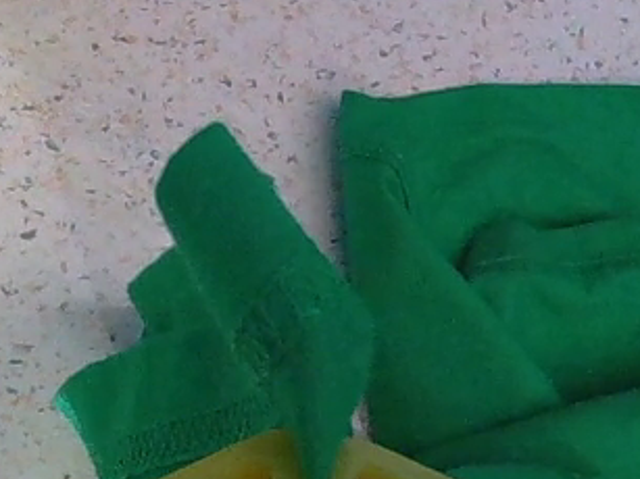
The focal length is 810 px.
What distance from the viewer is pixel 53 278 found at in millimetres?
220

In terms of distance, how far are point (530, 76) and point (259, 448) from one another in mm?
230

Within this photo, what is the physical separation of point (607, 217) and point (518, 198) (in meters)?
0.04

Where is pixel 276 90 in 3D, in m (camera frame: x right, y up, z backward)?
(-0.014, 0.046, -0.250)

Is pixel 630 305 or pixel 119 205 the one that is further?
pixel 630 305

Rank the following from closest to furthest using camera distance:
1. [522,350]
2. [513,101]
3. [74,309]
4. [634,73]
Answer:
[74,309]
[522,350]
[513,101]
[634,73]

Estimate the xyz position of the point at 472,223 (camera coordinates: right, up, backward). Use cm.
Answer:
(4.9, 0.5, -26.5)

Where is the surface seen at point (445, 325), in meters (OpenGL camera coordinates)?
(0.037, -0.025, -0.241)

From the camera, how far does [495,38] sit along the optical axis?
28.2 cm

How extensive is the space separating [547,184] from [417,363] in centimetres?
8.0

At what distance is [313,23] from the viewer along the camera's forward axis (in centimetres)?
25.8

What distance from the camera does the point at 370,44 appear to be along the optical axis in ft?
0.87

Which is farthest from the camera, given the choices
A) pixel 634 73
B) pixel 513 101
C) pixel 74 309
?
pixel 634 73

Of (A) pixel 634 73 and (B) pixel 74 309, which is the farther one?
(A) pixel 634 73

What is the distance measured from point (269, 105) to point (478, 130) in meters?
0.07

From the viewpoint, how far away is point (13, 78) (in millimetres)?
222

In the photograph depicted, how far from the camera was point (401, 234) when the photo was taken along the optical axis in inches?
9.51

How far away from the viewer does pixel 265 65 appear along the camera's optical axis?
25.0cm

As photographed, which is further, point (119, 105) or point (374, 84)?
point (374, 84)

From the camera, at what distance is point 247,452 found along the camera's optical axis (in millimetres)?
85

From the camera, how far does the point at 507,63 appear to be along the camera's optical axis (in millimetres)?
283

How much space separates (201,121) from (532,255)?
0.11 meters

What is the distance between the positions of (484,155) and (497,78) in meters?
0.03
